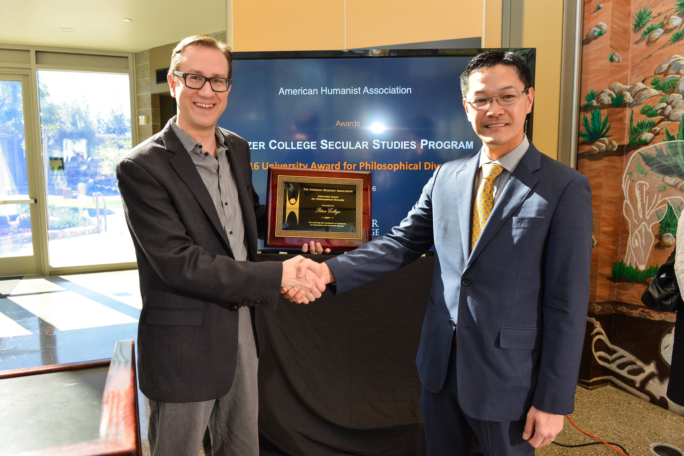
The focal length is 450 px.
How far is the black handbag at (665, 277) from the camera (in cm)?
192.9
